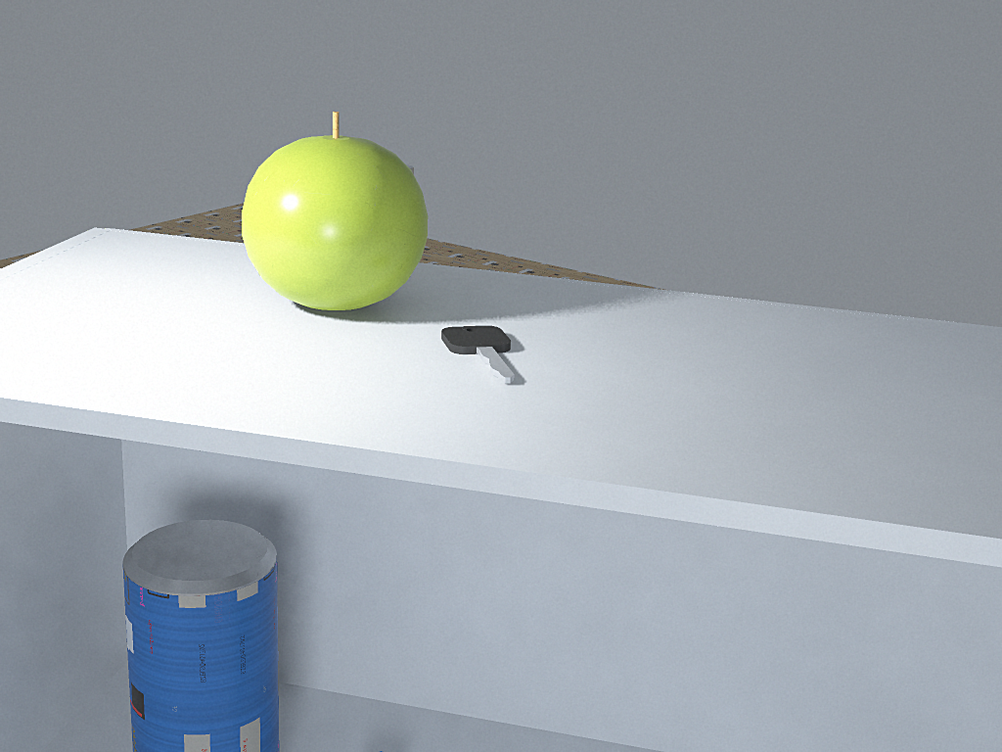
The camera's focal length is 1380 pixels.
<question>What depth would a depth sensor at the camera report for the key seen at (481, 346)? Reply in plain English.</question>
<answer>Close to 20.5 inches.</answer>
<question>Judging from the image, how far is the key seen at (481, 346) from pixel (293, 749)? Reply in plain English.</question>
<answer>The distance is about 10.4 inches.</answer>
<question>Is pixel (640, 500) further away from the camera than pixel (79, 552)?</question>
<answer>no</answer>
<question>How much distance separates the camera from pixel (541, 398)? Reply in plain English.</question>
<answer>Roughly 18.9 inches.</answer>
